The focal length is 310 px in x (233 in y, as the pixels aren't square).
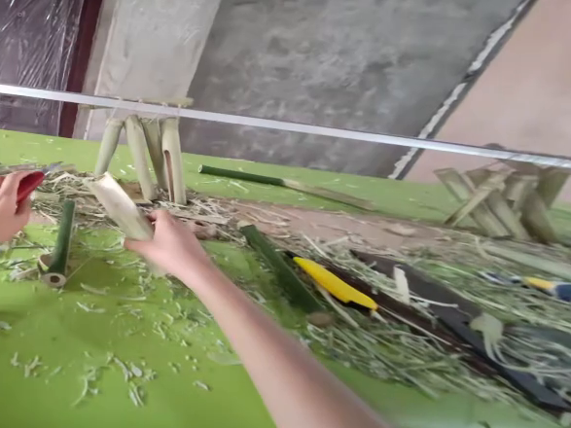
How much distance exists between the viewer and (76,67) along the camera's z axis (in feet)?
4.851

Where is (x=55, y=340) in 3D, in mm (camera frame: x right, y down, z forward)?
(-182, 163, 256)

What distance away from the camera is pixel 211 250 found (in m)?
0.570

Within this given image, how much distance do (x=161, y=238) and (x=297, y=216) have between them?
601 millimetres

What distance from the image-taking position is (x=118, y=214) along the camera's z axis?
386 millimetres

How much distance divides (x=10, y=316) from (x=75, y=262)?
0.417 feet

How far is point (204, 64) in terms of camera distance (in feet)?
6.323

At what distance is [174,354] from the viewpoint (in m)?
0.322

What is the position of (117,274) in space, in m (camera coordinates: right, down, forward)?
(-0.185, 0.115, 0.388)

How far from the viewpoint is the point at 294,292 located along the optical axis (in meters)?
0.537

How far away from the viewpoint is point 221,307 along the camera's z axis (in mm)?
330

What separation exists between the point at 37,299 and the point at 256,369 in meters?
0.210

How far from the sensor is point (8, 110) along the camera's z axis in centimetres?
143.2

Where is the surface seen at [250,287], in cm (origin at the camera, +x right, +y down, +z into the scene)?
(-4.2, 13.3, 50.2)

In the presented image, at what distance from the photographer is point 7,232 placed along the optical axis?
25.1cm

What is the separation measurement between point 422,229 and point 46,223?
100.0cm
